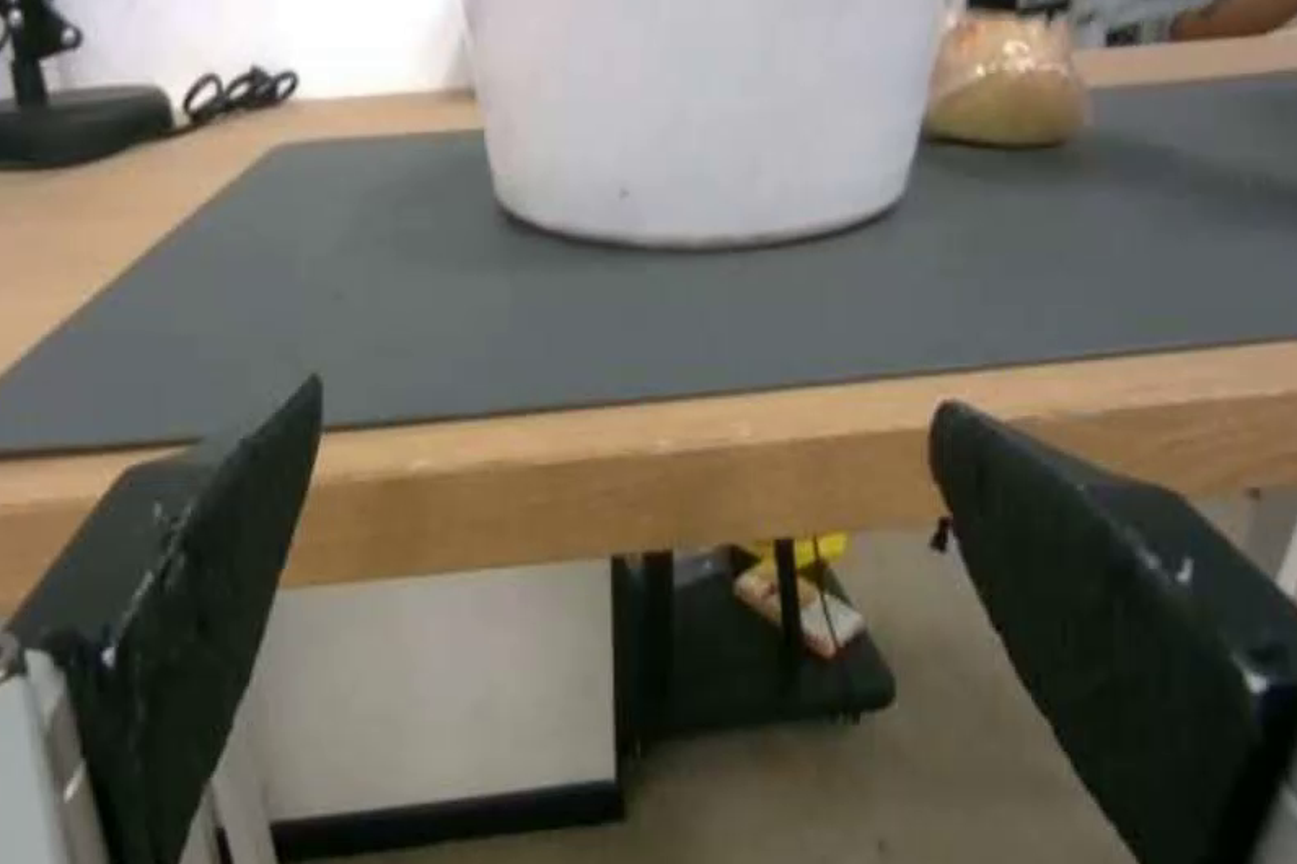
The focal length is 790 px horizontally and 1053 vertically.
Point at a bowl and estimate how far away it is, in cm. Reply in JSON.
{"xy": [709, 51], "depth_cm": 28.2}
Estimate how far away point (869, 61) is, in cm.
29.4
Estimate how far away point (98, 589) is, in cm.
8.2
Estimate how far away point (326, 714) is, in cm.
104.5
